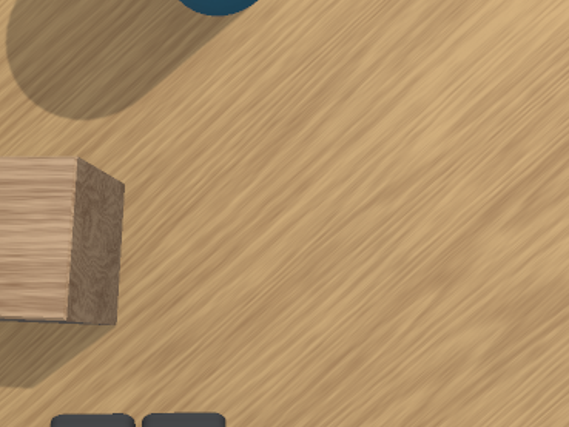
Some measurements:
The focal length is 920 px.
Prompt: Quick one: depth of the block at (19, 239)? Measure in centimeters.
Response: 31.0 centimeters

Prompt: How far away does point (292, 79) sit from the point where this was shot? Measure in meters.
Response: 0.364 meters

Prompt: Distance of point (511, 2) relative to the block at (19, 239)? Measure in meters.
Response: 0.204 meters

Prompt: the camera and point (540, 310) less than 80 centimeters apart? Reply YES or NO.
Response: YES

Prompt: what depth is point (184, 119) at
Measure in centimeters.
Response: 36.8 centimeters

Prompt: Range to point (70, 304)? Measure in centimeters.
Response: 30.8 centimeters

